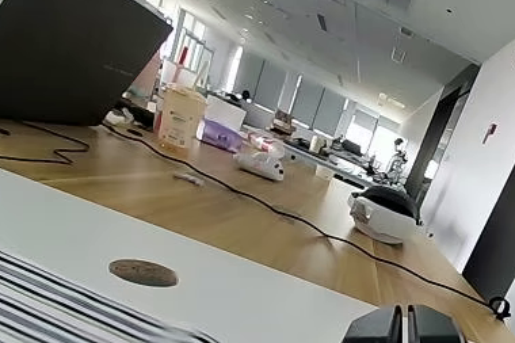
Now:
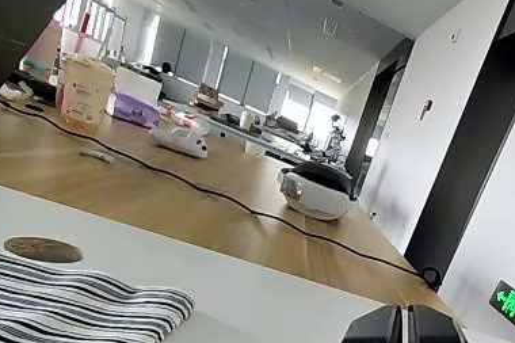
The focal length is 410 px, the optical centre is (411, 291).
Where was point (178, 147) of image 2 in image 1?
[258, 170]
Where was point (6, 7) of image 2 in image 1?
[113, 38]
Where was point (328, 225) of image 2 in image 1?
[394, 249]
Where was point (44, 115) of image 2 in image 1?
[142, 140]
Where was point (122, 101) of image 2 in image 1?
[210, 126]
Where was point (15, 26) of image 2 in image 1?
[121, 56]
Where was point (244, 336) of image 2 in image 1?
out of view
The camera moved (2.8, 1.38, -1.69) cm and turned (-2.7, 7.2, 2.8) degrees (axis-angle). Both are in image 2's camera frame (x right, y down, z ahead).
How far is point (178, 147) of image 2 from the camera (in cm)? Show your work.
Match in image 1: (258, 170)
Lens distortion: small
With the camera's turn undone = (258, 170) rotated by (2.7, -7.2, -2.8) degrees = (186, 150)
Shift in x = 186 - 178 = 8 px, too small to triangulate
Depth ≈ 94.7 cm
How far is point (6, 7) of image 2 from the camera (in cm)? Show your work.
Match in image 1: (113, 38)
Lens distortion: too large to triangulate
Depth ≈ 57.0 cm
